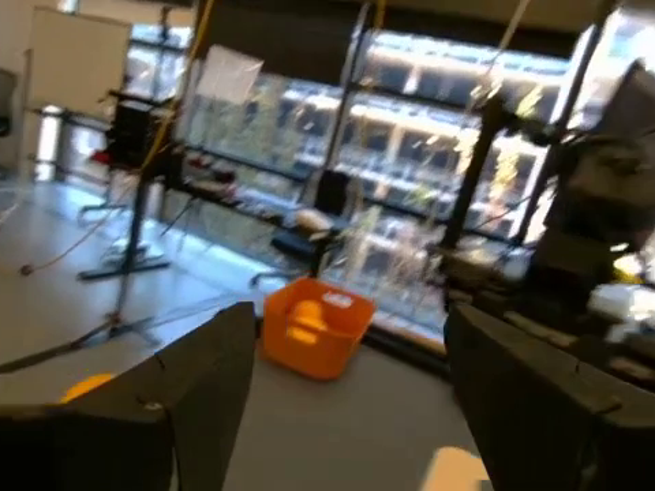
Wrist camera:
(1) Is it the surface at column 86, row 268 or the surface at column 62, row 195 that's closer to the camera?
a) the surface at column 62, row 195 b) the surface at column 86, row 268
Solution: b)
(2) Measured from the camera, is the surface at column 289, row 302 farther than the surface at column 618, row 382?
a) Yes b) No
Solution: a)
(3) From the surface at column 86, row 268, how far is the surface at column 289, row 302?
a) 2.59 metres b) 1.30 metres
Solution: a)
(4) How far off is the surface at column 375, row 343 from whoever took this picture?
a) 1.58 metres b) 0.77 metres
Solution: b)
(5) Please compute the straight-line distance between the surface at column 25, row 321 and the surface at column 62, row 195.
a) 2.63 metres b) 1.26 metres
Solution: a)
(6) The surface at column 113, row 303 is how far from the camera?
a) 7.14 metres b) 4.20 metres c) 12.15 metres d) 2.47 metres
Solution: d)
